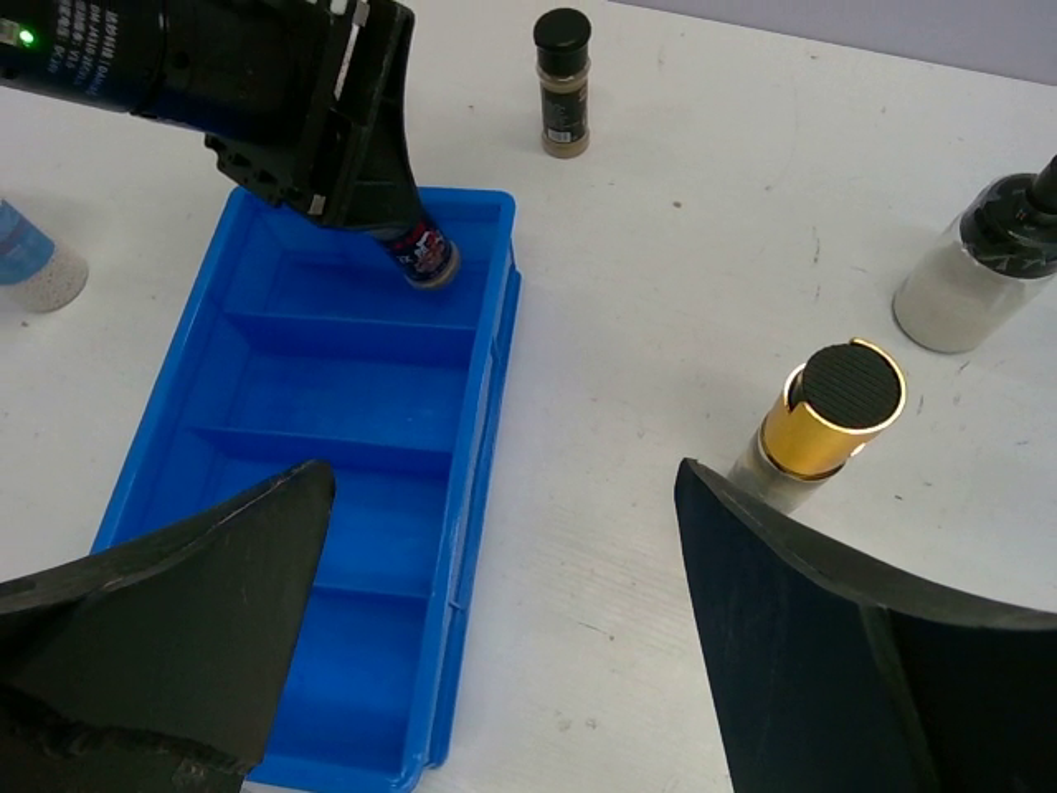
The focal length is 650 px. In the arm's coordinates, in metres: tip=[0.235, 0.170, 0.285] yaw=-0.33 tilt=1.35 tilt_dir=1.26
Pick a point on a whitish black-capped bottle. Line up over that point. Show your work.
Whitish black-capped bottle: pixel (971, 275)
Going straight down, the gripper lands at: (561, 632)
Offset right in the picture ≈ 0.252 m
Offset up in the picture ≈ 0.191 m
Picture right, in the arm's axes = (cos(yaw), sin(yaw)) = (cos(-0.33), sin(-0.33)) = (0.946, -0.324)
Picture up, in the arm's axes = (-sin(yaw), cos(yaw)) = (0.324, 0.946)
Move = offset right × picture right + offset up × picture up = 0.252 × (0.946, -0.324) + 0.191 × (0.324, 0.946) = (0.300, 0.099) m
Goal = tip + move = (0.235, 0.170) + (0.300, 0.099) = (0.535, 0.269) m
Length of the move = √(0.300² + 0.099²) = 0.316 m
Lined up before the move (within 0.02 m)? 0.316 ≥ 0.02, so no
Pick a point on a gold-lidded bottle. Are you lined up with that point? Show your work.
Gold-lidded bottle: pixel (831, 413)
Going straight down, the gripper lands at: (561, 632)
Offset right in the picture ≈ 0.115 m
Offset up in the picture ≈ 0.059 m
Picture right, in the arm's axes = (cos(yaw), sin(yaw)) = (cos(-0.33), sin(-0.33)) = (0.946, -0.324)
Picture up, in the arm's axes = (-sin(yaw), cos(yaw)) = (0.324, 0.946)
Move = offset right × picture right + offset up × picture up = 0.115 × (0.946, -0.324) + 0.059 × (0.324, 0.946) = (0.128, 0.019) m
Goal = tip + move = (0.235, 0.170) + (0.128, 0.019) = (0.363, 0.189) m
Length of the move = √(0.128² + 0.019²) = 0.129 m
Lined up (within 0.02 m)? 0.129 ≥ 0.02, so no
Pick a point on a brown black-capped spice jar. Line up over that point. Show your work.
Brown black-capped spice jar: pixel (562, 83)
Going straight down, the gripper lands at: (561, 632)
Offset right in the picture ≈ 0.010 m
Offset up in the picture ≈ 0.379 m
Picture right, in the arm's axes = (cos(yaw), sin(yaw)) = (cos(-0.33), sin(-0.33)) = (0.946, -0.324)
Picture up, in the arm's axes = (-sin(yaw), cos(yaw)) = (0.324, 0.946)
Move = offset right × picture right + offset up × picture up = 0.010 × (0.946, -0.324) + 0.379 × (0.324, 0.946) = (0.132, 0.355) m
Goal = tip + move = (0.235, 0.170) + (0.132, 0.355) = (0.367, 0.525) m
Length of the move = √(0.132² + 0.355²) = 0.379 m
Lined up before the move (within 0.02 m)? 0.379 ≥ 0.02, so no
